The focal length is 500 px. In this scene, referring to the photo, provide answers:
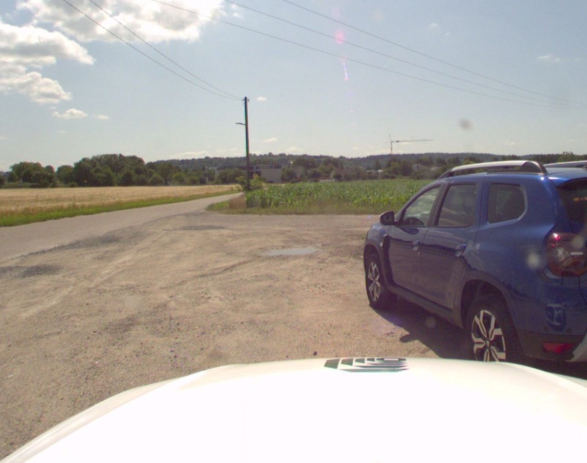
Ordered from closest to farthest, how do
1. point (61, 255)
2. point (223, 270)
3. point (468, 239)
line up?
point (468, 239), point (223, 270), point (61, 255)

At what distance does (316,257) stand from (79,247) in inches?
240

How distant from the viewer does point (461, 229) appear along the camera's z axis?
414 centimetres

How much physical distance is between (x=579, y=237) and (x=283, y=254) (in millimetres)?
7997

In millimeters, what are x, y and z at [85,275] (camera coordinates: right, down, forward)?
(-3457, 695, 9233)

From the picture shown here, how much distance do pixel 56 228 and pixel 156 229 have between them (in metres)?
3.75

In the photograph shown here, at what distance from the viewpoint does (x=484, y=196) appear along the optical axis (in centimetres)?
400

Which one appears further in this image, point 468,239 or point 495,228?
point 468,239

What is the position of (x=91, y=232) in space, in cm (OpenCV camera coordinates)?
(-625, -7, 1697)

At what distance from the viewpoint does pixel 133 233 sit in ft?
52.2

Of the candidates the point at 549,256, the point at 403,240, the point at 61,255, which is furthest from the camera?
the point at 61,255

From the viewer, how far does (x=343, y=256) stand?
1004cm

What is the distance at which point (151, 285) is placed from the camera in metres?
8.20

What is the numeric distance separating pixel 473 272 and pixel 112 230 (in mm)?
15319

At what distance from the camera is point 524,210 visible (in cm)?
338

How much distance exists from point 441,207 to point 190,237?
10.6 m

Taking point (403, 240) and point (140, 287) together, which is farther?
point (140, 287)

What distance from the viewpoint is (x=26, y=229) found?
17.9m

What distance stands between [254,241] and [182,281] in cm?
485

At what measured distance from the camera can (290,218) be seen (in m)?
19.6

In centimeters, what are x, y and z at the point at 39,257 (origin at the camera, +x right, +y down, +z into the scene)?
(-515, 46, 1129)

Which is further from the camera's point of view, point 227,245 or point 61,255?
point 227,245

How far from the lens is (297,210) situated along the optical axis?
70.4ft
